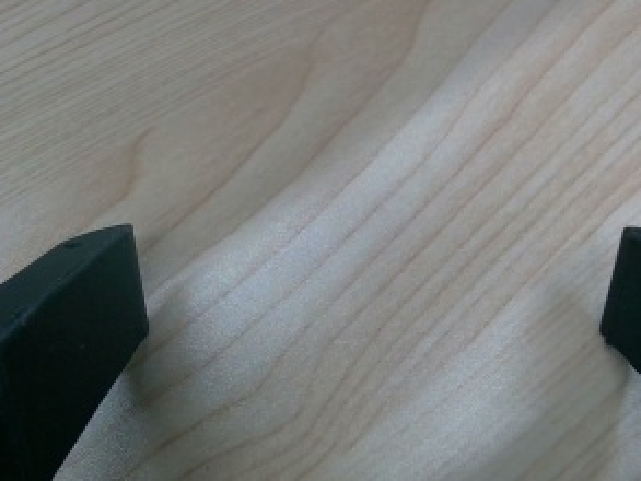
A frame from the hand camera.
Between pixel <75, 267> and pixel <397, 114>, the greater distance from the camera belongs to pixel <397, 114>.
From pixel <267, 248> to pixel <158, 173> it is 3 cm.
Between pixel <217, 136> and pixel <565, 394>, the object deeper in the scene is pixel <217, 136>.
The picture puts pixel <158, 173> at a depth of 11 cm.
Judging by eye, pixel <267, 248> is 10 cm from the camera.
